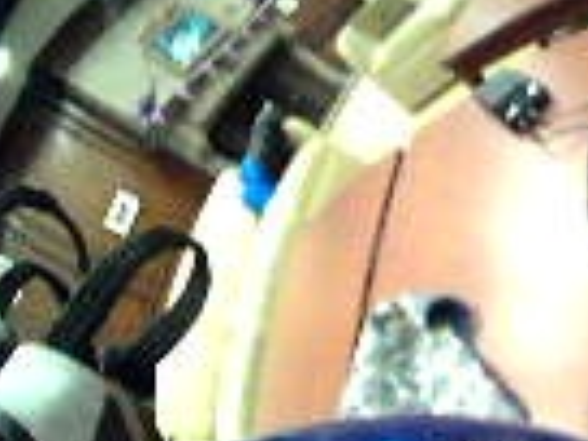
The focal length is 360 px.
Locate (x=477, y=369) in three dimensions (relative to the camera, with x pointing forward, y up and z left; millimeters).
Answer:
(262, -133, -152)

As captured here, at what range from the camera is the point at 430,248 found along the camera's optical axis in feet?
1.480

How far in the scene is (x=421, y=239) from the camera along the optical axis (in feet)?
1.577

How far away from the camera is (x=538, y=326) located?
23.5 cm

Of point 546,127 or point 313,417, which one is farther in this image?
point 313,417

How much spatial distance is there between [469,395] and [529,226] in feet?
0.585

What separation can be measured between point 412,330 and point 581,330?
0.638 ft

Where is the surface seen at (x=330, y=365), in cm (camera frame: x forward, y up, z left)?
(58.4, -24.1, -4.9)

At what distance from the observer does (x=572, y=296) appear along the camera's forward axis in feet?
0.693

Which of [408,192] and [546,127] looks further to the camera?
[408,192]

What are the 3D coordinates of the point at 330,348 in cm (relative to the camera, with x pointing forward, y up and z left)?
(60.6, -21.8, -5.4)

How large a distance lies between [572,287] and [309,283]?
0.658 metres

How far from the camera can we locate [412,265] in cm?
47.6

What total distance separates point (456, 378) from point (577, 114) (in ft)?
1.038

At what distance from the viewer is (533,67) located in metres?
0.418

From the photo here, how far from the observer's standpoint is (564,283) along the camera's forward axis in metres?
0.224

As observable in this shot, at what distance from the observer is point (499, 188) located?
36.3 centimetres

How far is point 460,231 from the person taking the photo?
40.2 cm

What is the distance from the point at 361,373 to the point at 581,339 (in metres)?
0.233

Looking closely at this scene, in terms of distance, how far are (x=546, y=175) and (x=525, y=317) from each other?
0.512 ft
